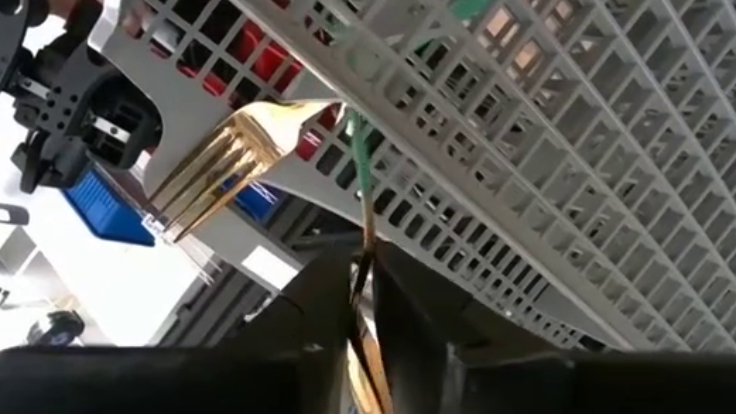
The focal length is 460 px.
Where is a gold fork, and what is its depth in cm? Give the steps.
Position in the image: (238, 156)
Edges: (217, 127), (258, 178)
Size in the image = √((258 - 217)² + (178 - 127)²) = 65 px
Actual size ≈ 2.4 cm
Distance from the camera = focal length × actual size / size in the image = 460 × 2.4 / 65 = 17.0 cm
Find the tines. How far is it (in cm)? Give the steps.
Position in the image: (201, 185)
Edges: (216, 127), (257, 177)
Size in the image = √((257 - 216)² + (177 - 127)²) = 65 px
Actual size ≈ 2.4 cm
Distance from the camera = focal length × actual size / size in the image = 460 × 2.4 / 65 = 17.0 cm
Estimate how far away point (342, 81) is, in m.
0.099
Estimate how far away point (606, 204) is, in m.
0.142
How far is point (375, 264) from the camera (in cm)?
9.7
